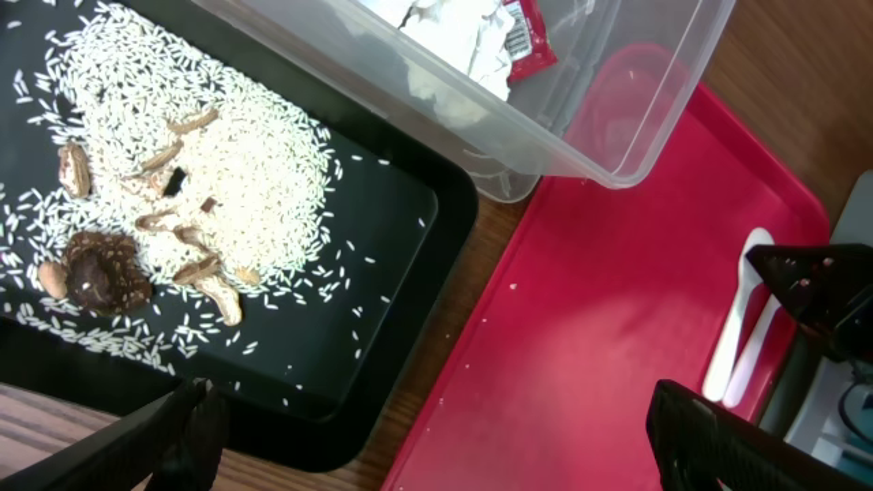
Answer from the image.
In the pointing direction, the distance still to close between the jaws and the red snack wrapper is 24.2 cm.
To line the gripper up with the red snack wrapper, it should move 6.2 cm to the right and 5.8 cm up.
